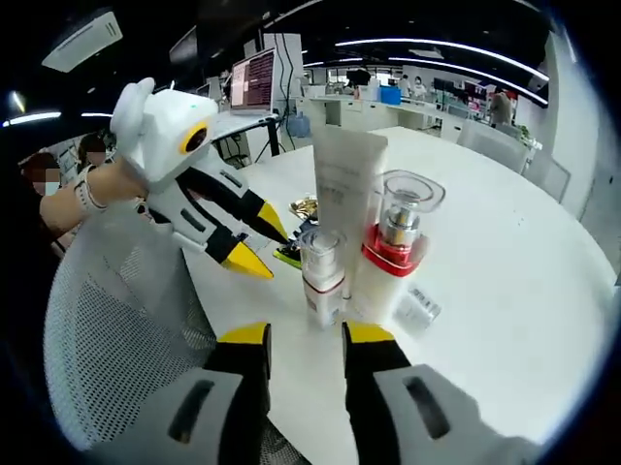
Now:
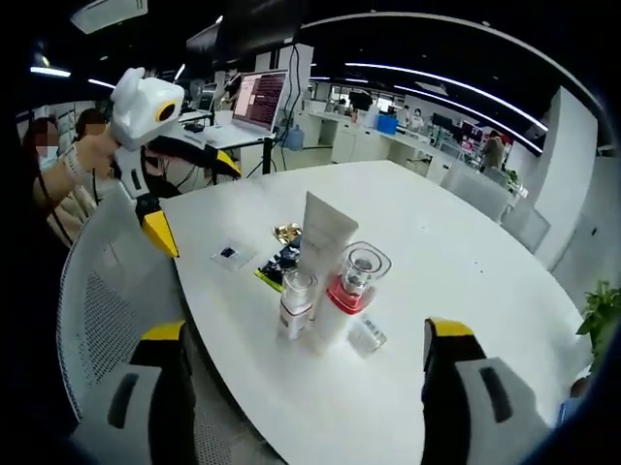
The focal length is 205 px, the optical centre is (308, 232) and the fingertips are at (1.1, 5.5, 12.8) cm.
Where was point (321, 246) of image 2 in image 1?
[343, 189]
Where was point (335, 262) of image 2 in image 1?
[365, 208]
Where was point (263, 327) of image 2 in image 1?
[290, 319]
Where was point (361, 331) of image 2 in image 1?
[410, 306]
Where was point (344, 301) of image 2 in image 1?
[389, 258]
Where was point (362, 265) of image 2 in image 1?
[407, 193]
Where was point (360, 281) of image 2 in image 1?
[407, 221]
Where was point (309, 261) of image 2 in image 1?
[330, 214]
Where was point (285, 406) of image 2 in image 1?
[325, 413]
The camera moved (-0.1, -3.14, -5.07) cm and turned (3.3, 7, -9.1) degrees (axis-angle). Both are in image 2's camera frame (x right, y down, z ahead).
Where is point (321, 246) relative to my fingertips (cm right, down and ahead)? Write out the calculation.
In image 1: (343, 189)
Lens distortion: small
Without the rotation = (343, 189) rotated by (-3.3, -7, 9.1) degrees = (323, 206)
Shift in y = 206 - 246 = -40 px
Pixels from centre = 206 - 232 = -26 px
Depth = (focal length * move down - pixels from centre * move ahead) / shift = (205 * (-3.14) - (-26) * (-5.07)) / (-40) = (-643.7 - 131.82) / (-40) = -775.52 / (-40) = 19.4 cm
Right of the camera = (x - centre x) * depth / focal length = (321 - 308) * 19.4 / 205 = 1.2 cm
Down from the camera = (y - centre y) * depth / focal length = (246 - 232) * 19.4 / 205 = 1.3 cm
From the fingertips = (right, down, depth) - fingertips = (1.2, 1.3, 19.4) - (1.1, 5.5, 12.8) = (0.1, -4.2, 6.6) cm
Between the fingers? no
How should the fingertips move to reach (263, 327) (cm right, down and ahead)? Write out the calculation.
In image 1: (290, 319)
Lens distortion: too large to triangulate
Estimated depth ~ 25.6 cm
Right of the camera ~ -6.3 cm
Down from the camera ~ 13.3 cm
From the fingertips = (right, down, depth) - fingertips = (-6.3, 13.3, 25.6) - (1.1, 5.5, 12.8) = (-7.4, 7.8, 12.8) cm
Between the fingers? no
